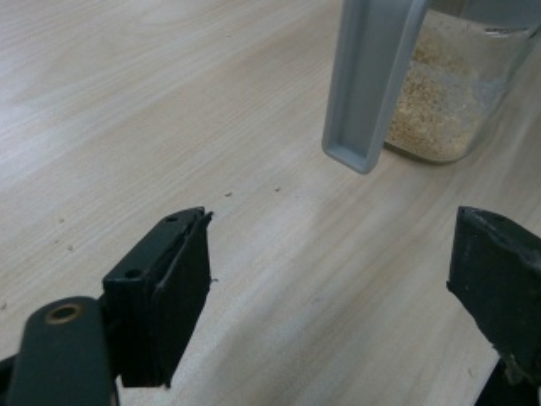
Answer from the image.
- Tell me which of the spot at <242, 374> and the spot at <120, 359> sits nearer to the lens.
[1] the spot at <242, 374> [2] the spot at <120, 359>
- 2
- Looking at this photo, what's the depth of the spot at <332, 389>?
[1] 11.4cm [2] 8.0cm
- 1
- The spot at <43, 48> or the spot at <492, 27>, which one's closer?
[1] the spot at <43, 48> [2] the spot at <492, 27>
- 2
- So how far away from us is the spot at <274, 234> in this picture?
[1] 14.8cm [2] 61.9cm [3] 30.3cm
- 1
- Based on this photo, what's the distance between the spot at <492, 27> and the spot at <274, 234>?
[1] 18.3cm [2] 10.3cm [3] 32.3cm
- 2
